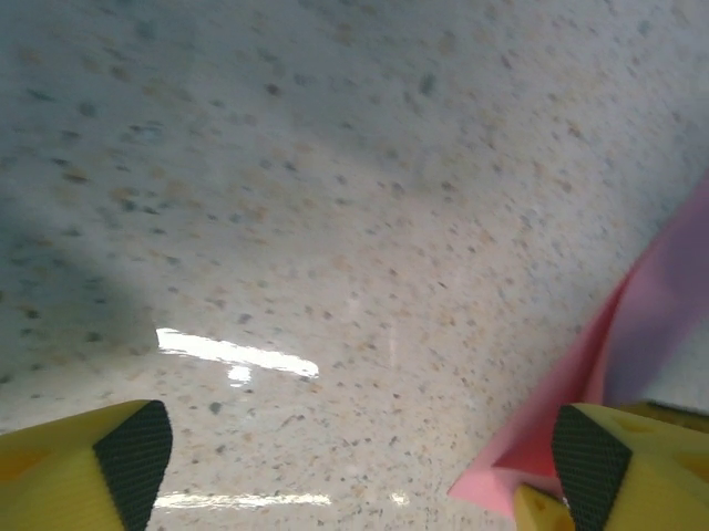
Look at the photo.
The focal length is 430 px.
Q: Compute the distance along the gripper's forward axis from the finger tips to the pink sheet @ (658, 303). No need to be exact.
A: Around 120 millimetres
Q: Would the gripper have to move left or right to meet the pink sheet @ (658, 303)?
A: Right
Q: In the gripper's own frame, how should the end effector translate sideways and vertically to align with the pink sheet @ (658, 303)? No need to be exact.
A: 151 millimetres to the right, 44 millimetres down
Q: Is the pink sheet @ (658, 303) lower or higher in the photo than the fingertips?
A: Higher
